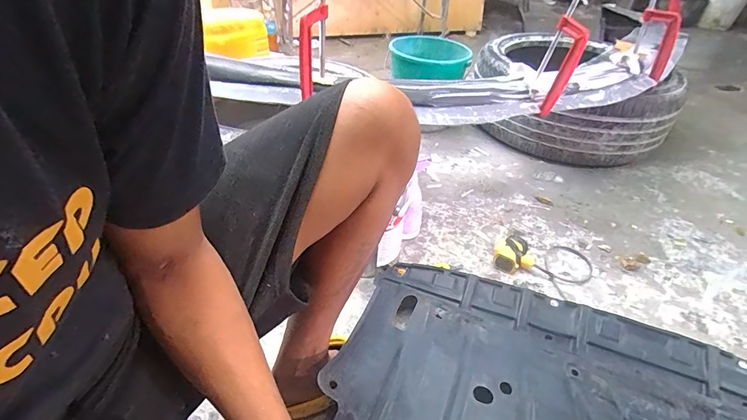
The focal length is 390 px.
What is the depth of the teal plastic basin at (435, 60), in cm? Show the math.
Edges: (390, 56), (472, 56)
Real size ~ 27.9 cm
Size in the image = 472 - 390 = 82 px
Depth = focal length * real size / size in the image = 390 * 27.9 / 82 = 132.7 cm
